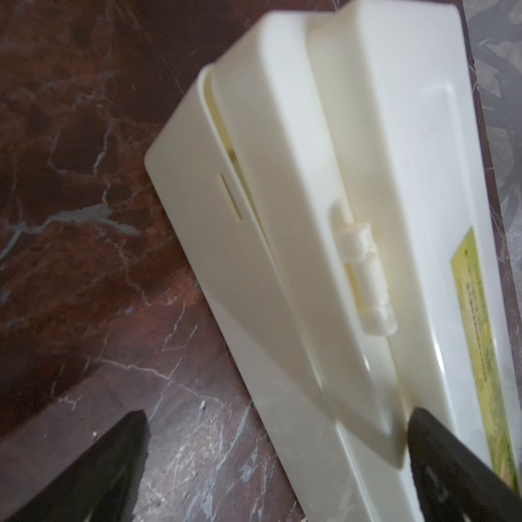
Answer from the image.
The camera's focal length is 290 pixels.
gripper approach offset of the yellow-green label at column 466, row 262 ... 2.7 cm
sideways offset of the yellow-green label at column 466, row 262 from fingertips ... 6.6 cm right
